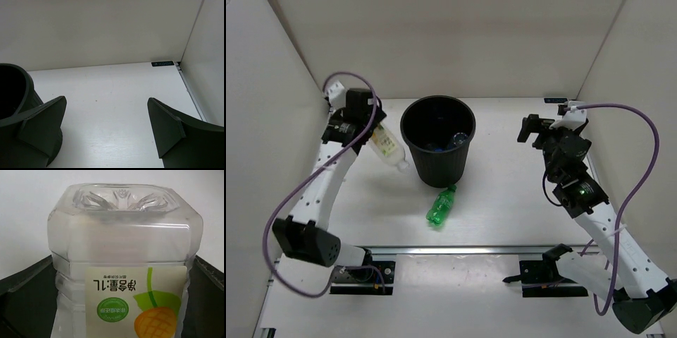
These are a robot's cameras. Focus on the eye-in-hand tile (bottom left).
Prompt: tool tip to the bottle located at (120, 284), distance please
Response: 3.4 cm.

